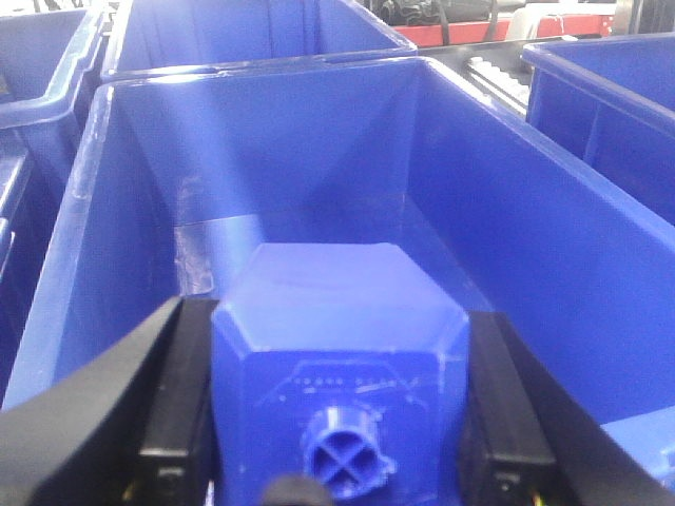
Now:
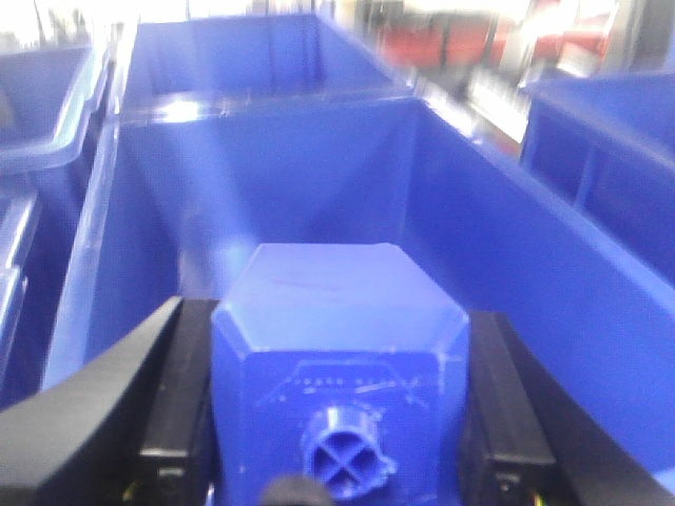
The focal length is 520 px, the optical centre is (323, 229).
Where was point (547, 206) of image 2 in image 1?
[556, 160]
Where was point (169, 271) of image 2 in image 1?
[166, 238]
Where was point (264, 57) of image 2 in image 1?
[263, 26]
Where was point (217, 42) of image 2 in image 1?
[215, 11]
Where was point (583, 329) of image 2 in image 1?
[591, 286]
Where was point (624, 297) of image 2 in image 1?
[636, 250]
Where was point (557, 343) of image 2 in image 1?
[564, 302]
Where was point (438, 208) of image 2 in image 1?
[441, 172]
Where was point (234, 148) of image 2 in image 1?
[232, 110]
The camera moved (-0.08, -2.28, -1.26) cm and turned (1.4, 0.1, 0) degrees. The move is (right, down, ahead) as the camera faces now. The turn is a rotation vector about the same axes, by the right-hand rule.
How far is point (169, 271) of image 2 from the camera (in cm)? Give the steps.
Match in image 1: (166, 238)
Lens distortion: small
Without the rotation = (166, 238) rotated by (-1.4, -0.1, 0) degrees = (165, 251)
Disparity in y = 251 - 271 = -20 px
Pixels from centre = 251 - 229 = 22 px
Depth = (focal length × move down - pixels from centre × move ahead) / disparity = (520 × (-2.28) - 22 × (-1.26)) / (-20) = (-1185.6 - (-27.72)) / (-20) = -1157.88 / (-20) = 57.9 cm
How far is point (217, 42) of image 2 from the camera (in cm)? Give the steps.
Match in image 1: (215, 11)
Lens distortion: small
Without the rotation = (215, 11) rotated by (-1.4, -0.1, 0) degrees = (215, 26)
Disparity in y = 26 - 42 = -16 px
Pixels from centre = 26 - 229 = -203 px
Depth = (focal length × move down - pixels from centre × move ahead) / disparity = (520 × (-2.28) - (-203) × (-1.26)) / (-16) = (-1185.6 - 255.78) / (-16) = -1441.38 / (-16) = 90.1 cm
